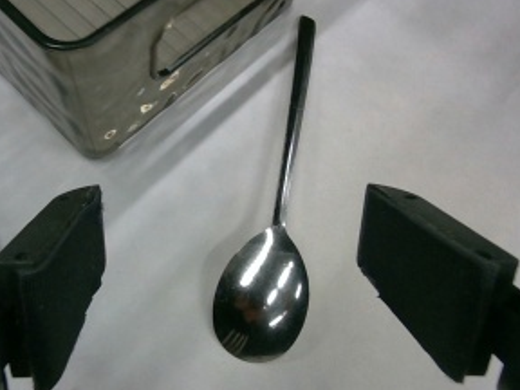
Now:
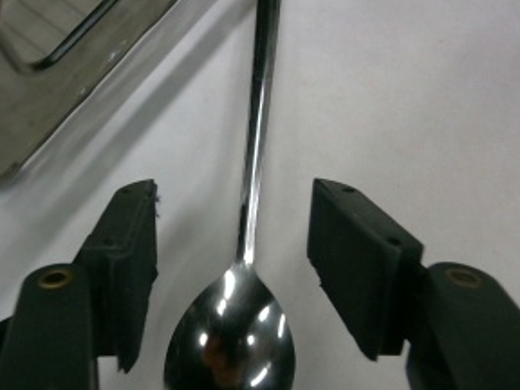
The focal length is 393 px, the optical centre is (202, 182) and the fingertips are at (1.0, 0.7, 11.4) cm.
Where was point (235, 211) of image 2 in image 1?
[273, 192]
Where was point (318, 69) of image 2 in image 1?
[334, 108]
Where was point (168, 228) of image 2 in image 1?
[221, 203]
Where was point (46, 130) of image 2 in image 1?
[142, 121]
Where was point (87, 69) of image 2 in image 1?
[182, 82]
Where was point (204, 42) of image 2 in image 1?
[255, 79]
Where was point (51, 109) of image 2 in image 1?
[151, 106]
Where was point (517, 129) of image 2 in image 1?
[473, 167]
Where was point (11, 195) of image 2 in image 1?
[109, 165]
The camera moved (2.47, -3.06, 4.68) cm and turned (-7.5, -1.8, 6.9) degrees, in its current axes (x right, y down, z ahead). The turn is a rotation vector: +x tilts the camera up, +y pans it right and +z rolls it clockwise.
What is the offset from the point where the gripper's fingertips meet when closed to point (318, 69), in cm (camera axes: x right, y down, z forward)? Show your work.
In image 1: (334, 108)
Lens distortion: small
With the camera's turn undone = (334, 108) rotated by (7.5, 1.8, -6.9) degrees = (340, 35)
Disparity in y = 35 - 69 = -34 px
Pixels from centre = 35 - 182 = -147 px
Depth = (focal length * move down - pixels from centre * move ahead) / disparity = (393 * (-3.06) - (-147) * 4.68) / (-34) = (-1202.58 - (-687.96)) / (-34) = -514.62 / (-34) = 15.1 cm
Right of the camera = (x - centre x) * depth / focal length = (318 - 202) * 15.1 / 393 = 4.5 cm
Down from the camera = (y - centre y) * depth / focal length = (69 - 182) * 15.1 / 393 = -4.3 cm
Offset = (right, down, depth) - fingertips = (4.5, -4.3, 15.1) - (1.0, 0.7, 11.4) = (3.5, -5.0, 3.7) cm
Between the fingers? no
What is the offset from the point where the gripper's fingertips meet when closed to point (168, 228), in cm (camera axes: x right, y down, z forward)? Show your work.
In image 1: (221, 203)
Lens distortion: small
With the camera's turn undone = (221, 203) rotated by (7.5, 1.8, -6.9) degrees = (233, 148)
Disparity in y = 148 - 228 = -80 px
Pixels from centre = 148 - 182 = -34 px
Depth = (focal length * move down - pixels from centre * move ahead) / disparity = (393 * (-3.06) - (-34) * 4.68) / (-80) = (-1202.58 - (-159.12)) / (-80) = -1043.46 / (-80) = 13.0 cm
Right of the camera = (x - centre x) * depth / focal length = (168 - 202) * 13.0 / 393 = -1.1 cm
Down from the camera = (y - centre y) * depth / focal length = (228 - 182) * 13.0 / 393 = 1.5 cm
Offset = (right, down, depth) - fingertips = (-1.1, 1.5, 13.0) - (1.0, 0.7, 11.4) = (-2.1, 0.8, 1.6) cm
Between the fingers? maybe
